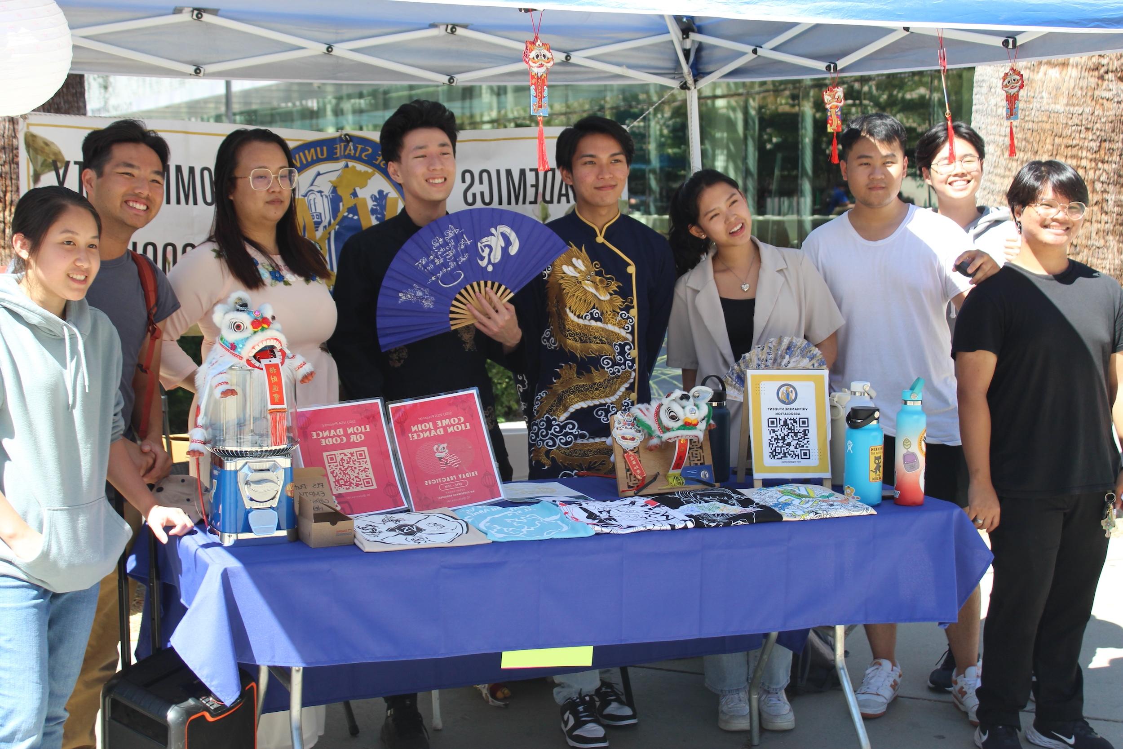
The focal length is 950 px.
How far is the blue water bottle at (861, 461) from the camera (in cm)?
248.8
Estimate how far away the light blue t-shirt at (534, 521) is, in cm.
228.9
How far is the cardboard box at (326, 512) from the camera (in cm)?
216.2
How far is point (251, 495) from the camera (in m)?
2.109
